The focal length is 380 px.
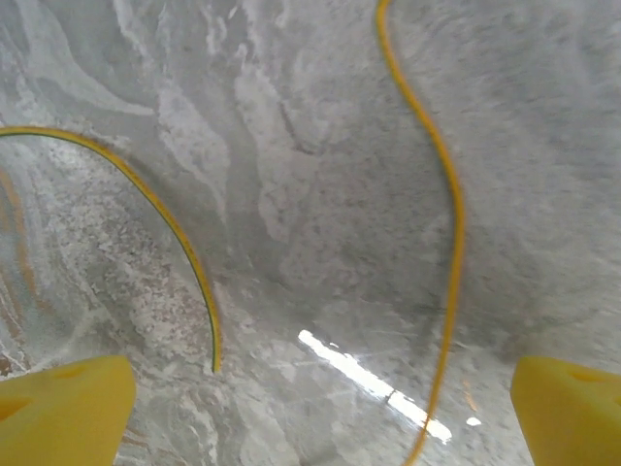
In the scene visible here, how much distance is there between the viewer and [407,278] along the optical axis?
9.4 centimetres

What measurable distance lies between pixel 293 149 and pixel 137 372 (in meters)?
0.074

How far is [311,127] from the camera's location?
85mm

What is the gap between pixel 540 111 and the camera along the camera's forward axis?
82 millimetres

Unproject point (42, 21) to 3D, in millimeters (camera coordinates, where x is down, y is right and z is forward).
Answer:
(-46, -59, 82)

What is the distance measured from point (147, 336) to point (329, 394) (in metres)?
0.051

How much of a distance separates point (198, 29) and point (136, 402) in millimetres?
98

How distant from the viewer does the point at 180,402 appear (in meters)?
0.106

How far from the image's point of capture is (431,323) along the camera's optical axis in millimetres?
97

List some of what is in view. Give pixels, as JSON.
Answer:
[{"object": "yellow-green strand", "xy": [170, 223]}, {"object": "orange strand", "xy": [458, 205]}]

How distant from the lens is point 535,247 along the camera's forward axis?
0.296 ft

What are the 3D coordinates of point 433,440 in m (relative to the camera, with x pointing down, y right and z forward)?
(0.058, 0.033, 0.106)

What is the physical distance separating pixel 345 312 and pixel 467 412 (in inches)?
1.76

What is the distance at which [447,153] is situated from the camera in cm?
8.6

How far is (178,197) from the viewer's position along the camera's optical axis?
0.298ft
